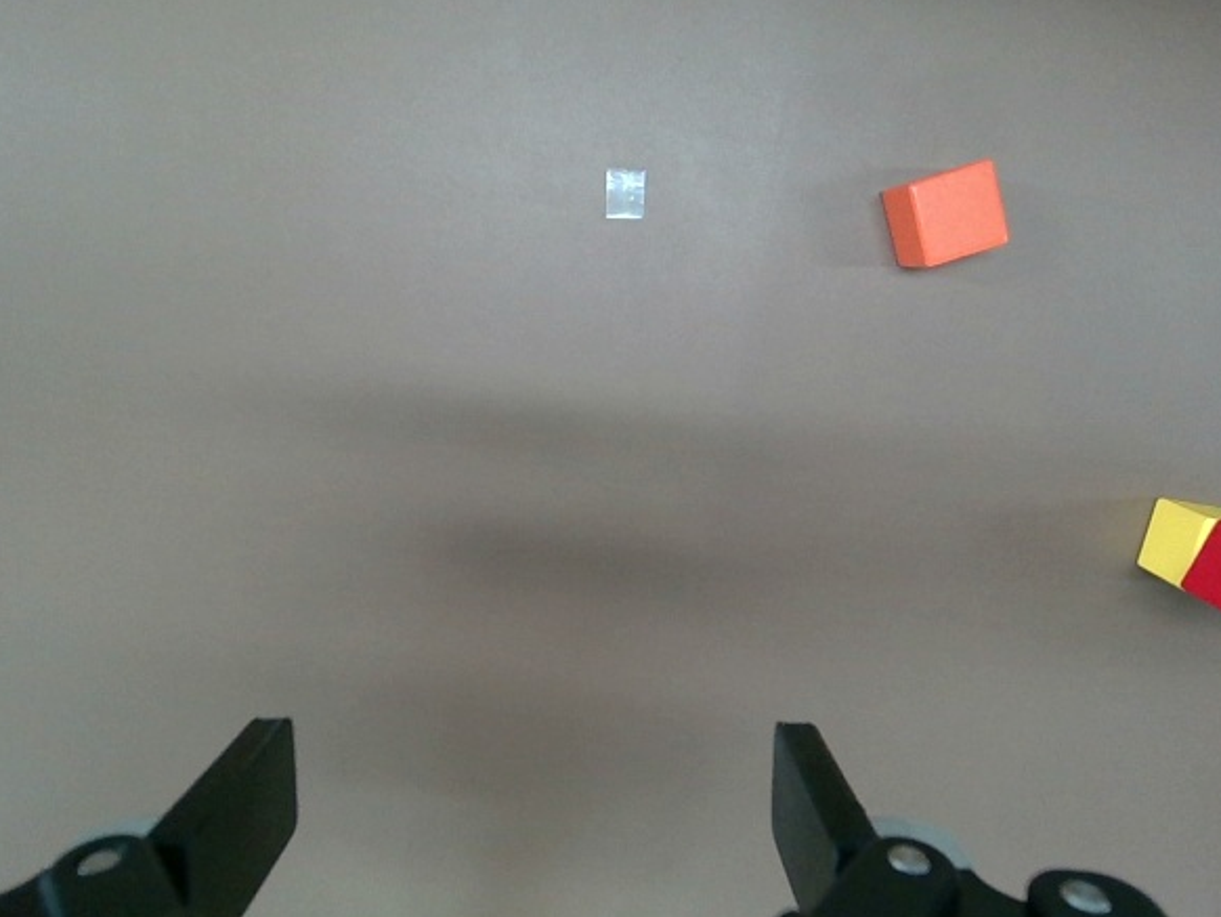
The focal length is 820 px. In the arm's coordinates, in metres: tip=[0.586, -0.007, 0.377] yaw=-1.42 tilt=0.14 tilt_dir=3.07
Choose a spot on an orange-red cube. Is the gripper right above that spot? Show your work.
Orange-red cube: pixel (947, 215)
Spot straight below the gripper: (589, 397)
Error right in the picture ≈ 0.209 m
Error up in the picture ≈ 0.113 m
Picture right, in the arm's axes = (cos(yaw), sin(yaw)) = (cos(-1.42), sin(-1.42)) = (0.150, -0.989)
Picture up, in the arm's axes = (-sin(yaw), cos(yaw)) = (0.989, 0.150)
Move = error right × picture right + error up × picture up = 0.209 × (0.150, -0.989) + 0.113 × (0.989, 0.150) = (0.143, -0.190) m
Target = tip + move = (0.586, -0.007) + (0.143, -0.190) = (0.729, -0.197) m
Distance to move = √(0.143² + (-0.190)²) = 0.238 m
Lined up (within 0.02 m)? 0.238 ≥ 0.02, so no
